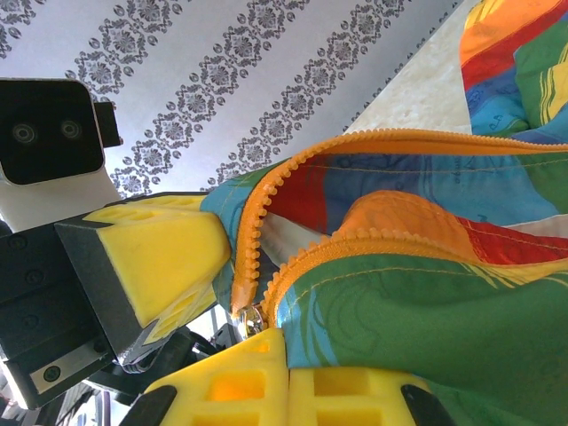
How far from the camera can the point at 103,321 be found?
129 mm

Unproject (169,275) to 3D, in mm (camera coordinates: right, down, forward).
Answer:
(-36, 18, 109)

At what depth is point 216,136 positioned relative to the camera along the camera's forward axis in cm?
60.8

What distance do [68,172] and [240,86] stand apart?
1.559ft

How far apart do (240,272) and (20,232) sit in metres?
0.092

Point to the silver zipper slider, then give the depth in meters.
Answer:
(251, 317), 0.104 meters

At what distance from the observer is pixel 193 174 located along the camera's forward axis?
2.039 ft

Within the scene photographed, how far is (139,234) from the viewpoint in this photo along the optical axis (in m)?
0.109

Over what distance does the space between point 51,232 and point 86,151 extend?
4.4cm

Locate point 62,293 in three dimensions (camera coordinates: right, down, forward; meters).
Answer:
(-0.090, 0.031, 0.141)

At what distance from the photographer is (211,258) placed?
0.363ft

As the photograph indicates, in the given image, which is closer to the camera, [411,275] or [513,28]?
[411,275]

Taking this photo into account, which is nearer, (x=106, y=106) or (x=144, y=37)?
(x=106, y=106)

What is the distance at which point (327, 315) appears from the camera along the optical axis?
76 mm

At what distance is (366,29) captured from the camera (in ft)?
1.999

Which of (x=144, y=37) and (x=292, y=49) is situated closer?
(x=144, y=37)

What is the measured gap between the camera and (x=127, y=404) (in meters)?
0.321

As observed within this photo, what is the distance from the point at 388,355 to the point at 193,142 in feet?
1.910

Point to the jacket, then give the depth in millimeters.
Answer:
[426, 302], 78 millimeters
